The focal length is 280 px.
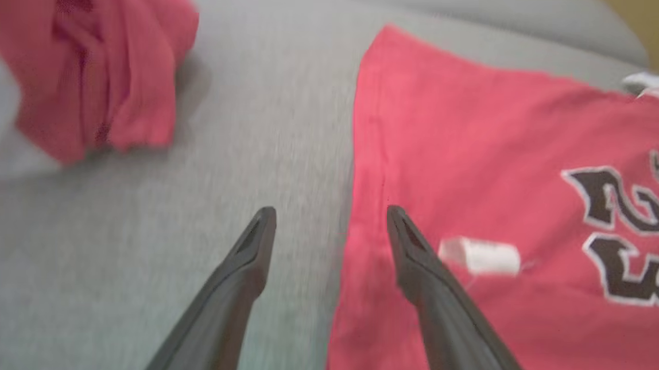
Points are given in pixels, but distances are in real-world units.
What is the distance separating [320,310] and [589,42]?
0.686 meters

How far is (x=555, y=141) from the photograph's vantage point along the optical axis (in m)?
0.195

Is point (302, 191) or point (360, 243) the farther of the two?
point (302, 191)

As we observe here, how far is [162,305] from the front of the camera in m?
0.116

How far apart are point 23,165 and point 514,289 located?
255mm

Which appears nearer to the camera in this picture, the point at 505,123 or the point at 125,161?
the point at 125,161

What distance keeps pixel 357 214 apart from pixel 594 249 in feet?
0.444

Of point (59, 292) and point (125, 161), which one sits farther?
point (125, 161)

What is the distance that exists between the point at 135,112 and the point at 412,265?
141mm

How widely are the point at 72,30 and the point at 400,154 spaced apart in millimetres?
164

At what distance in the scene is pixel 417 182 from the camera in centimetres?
15.8

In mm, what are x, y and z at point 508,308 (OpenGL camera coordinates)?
(81, -56, -122)

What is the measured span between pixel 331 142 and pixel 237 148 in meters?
0.055

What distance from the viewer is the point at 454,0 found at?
477 mm

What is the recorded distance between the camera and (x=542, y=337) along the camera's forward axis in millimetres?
121

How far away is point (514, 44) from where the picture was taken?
302 millimetres

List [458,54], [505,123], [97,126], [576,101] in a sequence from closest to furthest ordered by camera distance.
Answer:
[97,126]
[505,123]
[576,101]
[458,54]

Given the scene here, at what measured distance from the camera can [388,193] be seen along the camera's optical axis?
148mm

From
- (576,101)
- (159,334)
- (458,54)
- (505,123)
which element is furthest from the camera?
(458,54)

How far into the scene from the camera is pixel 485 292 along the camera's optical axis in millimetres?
121

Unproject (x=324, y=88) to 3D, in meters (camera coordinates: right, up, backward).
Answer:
(-0.003, 0.069, -0.201)

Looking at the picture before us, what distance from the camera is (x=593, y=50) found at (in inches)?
19.61

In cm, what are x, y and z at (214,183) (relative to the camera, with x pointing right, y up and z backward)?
(-6.0, 0.1, -14.8)
